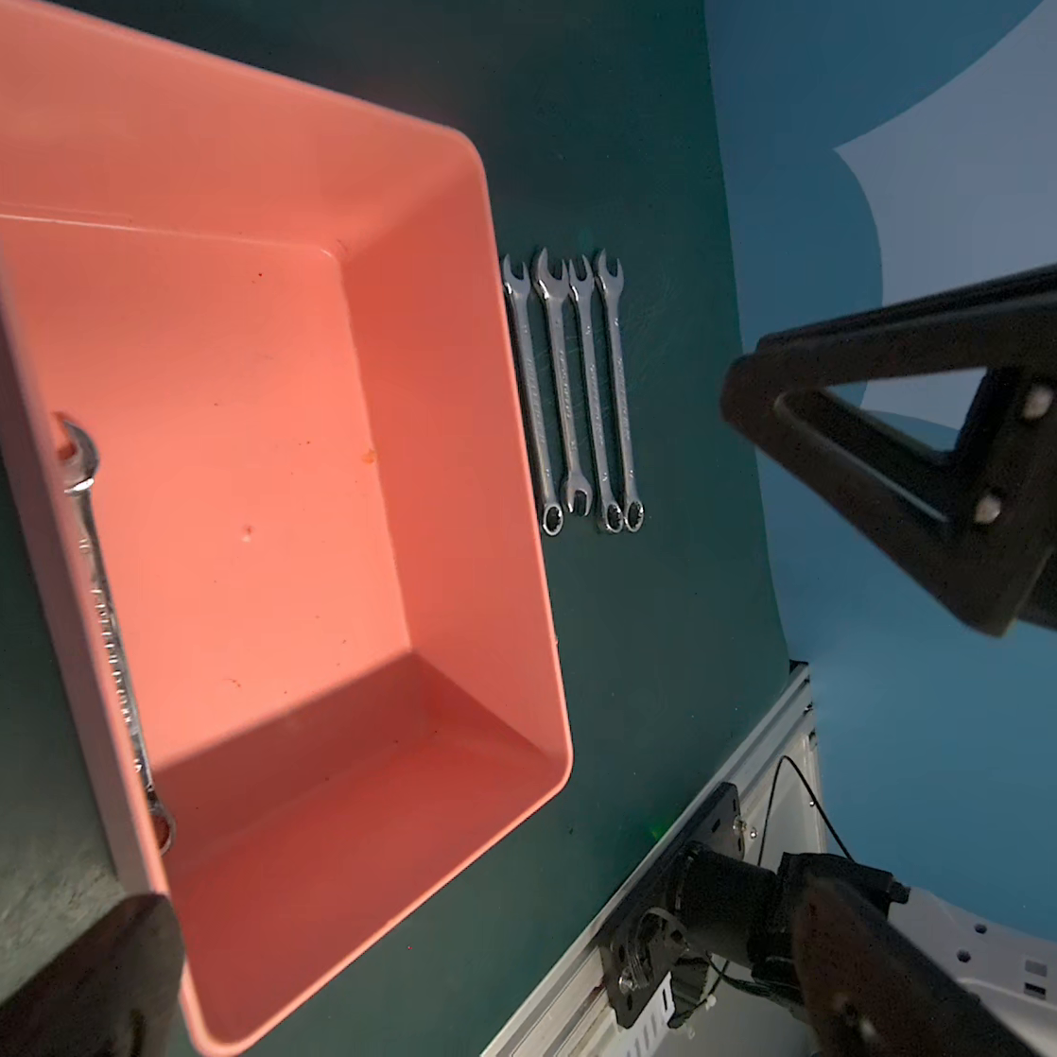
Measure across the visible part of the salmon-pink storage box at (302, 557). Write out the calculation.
True size ≈ 23.3 cm
Opposite edges: (175, 46), (394, 923)
Apparent size = √((394 - 175)² + (923 - 46)²) = 904 px
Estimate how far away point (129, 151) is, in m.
0.179
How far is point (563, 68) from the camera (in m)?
0.388
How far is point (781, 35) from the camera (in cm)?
51.3
